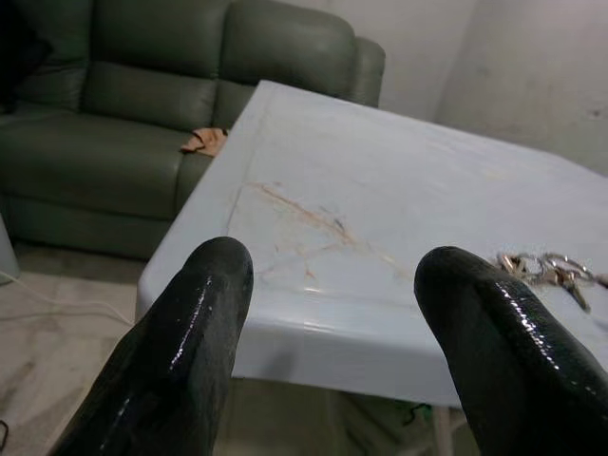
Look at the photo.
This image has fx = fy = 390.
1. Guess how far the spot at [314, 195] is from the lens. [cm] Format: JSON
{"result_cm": 35.0}
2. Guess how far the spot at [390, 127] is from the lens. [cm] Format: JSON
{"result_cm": 76.0}
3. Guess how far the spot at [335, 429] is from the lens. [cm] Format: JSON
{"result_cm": 96.6}
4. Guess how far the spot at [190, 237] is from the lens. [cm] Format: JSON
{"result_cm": 23.9}
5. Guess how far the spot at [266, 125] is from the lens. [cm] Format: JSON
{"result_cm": 54.0}
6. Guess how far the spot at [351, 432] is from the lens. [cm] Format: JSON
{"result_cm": 97.2}
